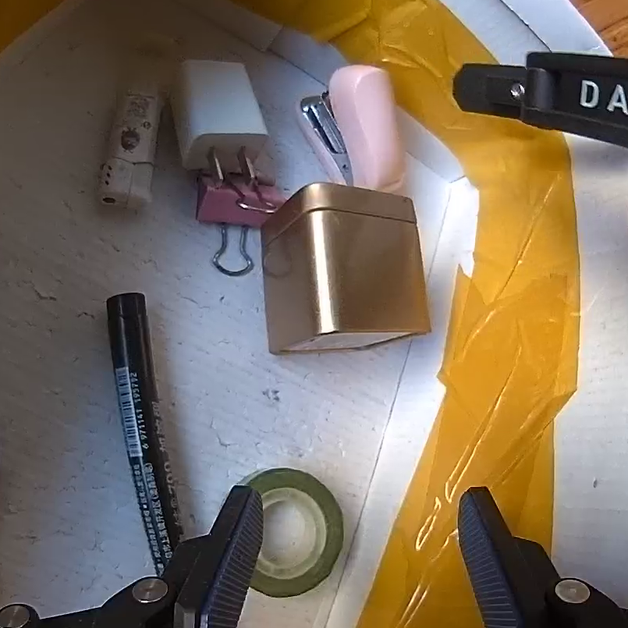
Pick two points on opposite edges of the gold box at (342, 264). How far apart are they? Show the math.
Real size: about 5.8 cm
Edge pixels: (263, 271), (421, 258)
Apparent size = sqrt((421 - 263)^2 + (271 - 258)^2) = 159 px
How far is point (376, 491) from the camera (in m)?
0.198
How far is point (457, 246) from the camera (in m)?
0.227
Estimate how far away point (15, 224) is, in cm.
13.0
